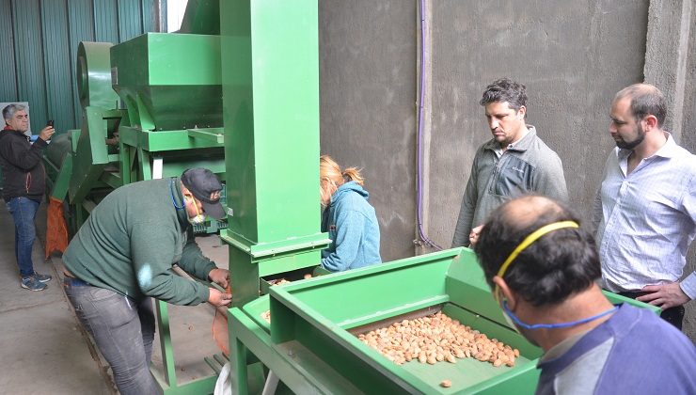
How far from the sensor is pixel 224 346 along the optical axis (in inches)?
123

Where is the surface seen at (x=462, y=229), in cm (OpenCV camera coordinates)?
(61, 17, 302)

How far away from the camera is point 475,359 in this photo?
2.02 m

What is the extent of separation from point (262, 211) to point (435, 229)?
2539mm

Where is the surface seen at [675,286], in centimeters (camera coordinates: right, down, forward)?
(123, 33, 213)

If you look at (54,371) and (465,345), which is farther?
(54,371)

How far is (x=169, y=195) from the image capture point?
248 cm

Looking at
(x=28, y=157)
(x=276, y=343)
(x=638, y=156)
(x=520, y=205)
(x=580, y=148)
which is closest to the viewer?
(x=520, y=205)

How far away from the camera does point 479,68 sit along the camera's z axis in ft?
13.3

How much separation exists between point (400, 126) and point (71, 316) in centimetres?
314

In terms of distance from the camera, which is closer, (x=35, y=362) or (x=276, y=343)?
(x=276, y=343)

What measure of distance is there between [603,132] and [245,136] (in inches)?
82.8

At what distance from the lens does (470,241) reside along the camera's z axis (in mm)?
2691

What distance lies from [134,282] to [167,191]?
0.46 metres

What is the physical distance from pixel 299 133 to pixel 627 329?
163cm

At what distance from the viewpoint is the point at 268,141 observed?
228 cm

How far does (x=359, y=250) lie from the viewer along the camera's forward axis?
2.82 metres

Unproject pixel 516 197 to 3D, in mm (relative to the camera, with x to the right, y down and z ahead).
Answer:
(317, 1, 1071)

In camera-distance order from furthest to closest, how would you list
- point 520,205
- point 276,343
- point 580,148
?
point 580,148 → point 276,343 → point 520,205

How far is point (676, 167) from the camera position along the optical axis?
2.13 m

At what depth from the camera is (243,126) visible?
7.62 ft

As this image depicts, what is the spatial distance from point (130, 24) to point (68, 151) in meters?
5.75

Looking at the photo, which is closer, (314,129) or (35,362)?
(314,129)
